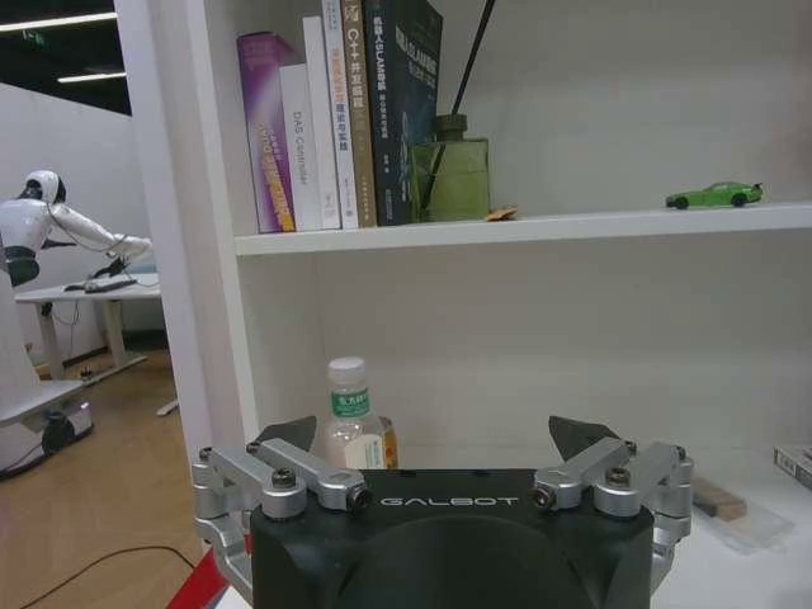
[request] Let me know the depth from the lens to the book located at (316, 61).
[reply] 50.2 cm
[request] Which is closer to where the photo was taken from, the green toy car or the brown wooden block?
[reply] the green toy car
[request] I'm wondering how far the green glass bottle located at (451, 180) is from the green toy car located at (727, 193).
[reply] 27.7 cm
